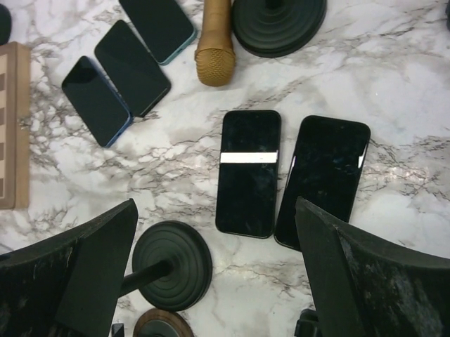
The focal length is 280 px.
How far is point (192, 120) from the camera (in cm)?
36.3
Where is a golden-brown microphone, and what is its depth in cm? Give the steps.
Location: (214, 54)
Edge pixels: (198, 43), (231, 43)
Span in the image = 231 - 198 = 33 px
Actual span: about 3.8 cm
Depth = focal length * actual span / span in the image = 280 * 3.8 / 33 = 32.2 cm
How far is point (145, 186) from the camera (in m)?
0.382
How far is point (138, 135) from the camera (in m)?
0.393
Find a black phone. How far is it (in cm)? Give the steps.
Location: (332, 145)
Edge pixels: (288, 176), (355, 193)
Span in the image = sqrt((355 - 288)^2 + (193 - 176)^2) = 69 px
Actual span: about 7.0 cm
Depth = focal length * actual span / span in the image = 280 * 7.0 / 69 = 28.4 cm
